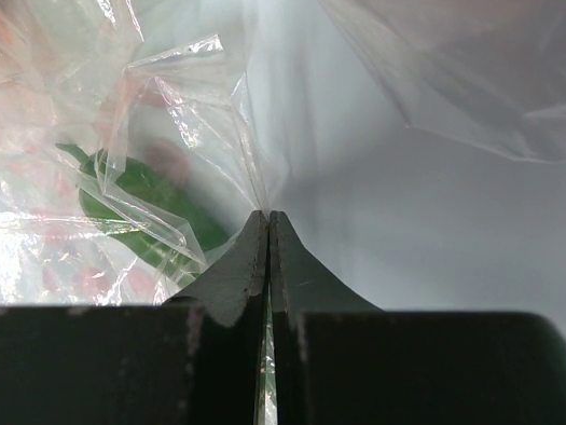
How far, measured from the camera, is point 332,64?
0.120 metres

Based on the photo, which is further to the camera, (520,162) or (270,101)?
(270,101)

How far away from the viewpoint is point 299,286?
0.091 m

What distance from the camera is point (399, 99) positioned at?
0.116 metres

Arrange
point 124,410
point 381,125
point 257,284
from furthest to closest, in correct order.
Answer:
1. point 381,125
2. point 257,284
3. point 124,410

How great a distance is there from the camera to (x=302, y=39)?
122 millimetres

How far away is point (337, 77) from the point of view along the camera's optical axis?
0.120m

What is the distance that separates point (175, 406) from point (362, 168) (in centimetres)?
10.6

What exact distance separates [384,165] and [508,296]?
1.97 inches

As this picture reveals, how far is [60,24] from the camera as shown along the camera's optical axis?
167 millimetres

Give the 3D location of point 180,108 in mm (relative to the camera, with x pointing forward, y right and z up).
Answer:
(152, -39, 39)

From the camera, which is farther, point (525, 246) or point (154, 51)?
point (154, 51)

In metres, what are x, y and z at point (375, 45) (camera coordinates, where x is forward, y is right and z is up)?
(0.114, 0.025, 0.046)

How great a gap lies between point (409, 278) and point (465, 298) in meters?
0.017

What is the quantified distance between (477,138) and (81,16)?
0.506 ft

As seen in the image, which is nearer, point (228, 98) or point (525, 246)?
point (525, 246)

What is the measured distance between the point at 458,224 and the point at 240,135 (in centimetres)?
7.5

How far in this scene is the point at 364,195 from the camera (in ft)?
0.424

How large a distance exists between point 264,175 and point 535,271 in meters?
0.085

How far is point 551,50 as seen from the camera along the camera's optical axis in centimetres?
9.9

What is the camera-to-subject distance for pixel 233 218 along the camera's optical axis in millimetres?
156

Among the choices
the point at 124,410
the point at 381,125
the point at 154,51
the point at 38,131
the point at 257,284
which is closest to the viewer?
the point at 124,410

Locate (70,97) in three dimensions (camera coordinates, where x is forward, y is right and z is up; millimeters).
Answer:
(178, -95, 51)
